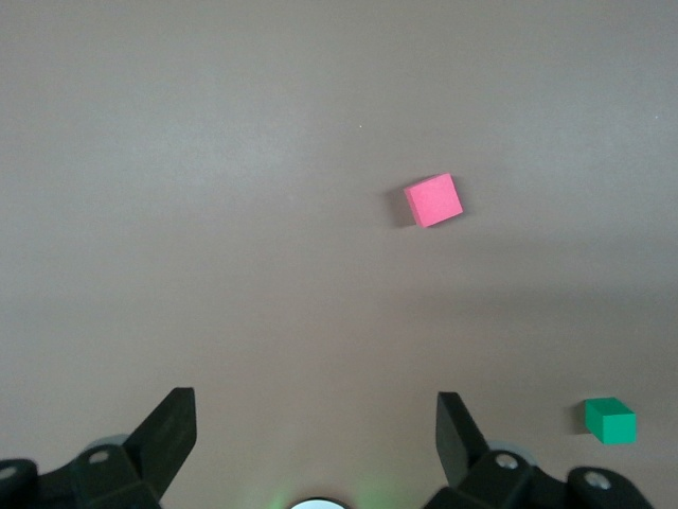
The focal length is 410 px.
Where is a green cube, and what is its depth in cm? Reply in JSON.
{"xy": [611, 419], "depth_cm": 62.7}
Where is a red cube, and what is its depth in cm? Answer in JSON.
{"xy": [435, 200], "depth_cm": 56.8}
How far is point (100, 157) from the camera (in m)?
0.63
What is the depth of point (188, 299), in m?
0.66
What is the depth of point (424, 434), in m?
0.69
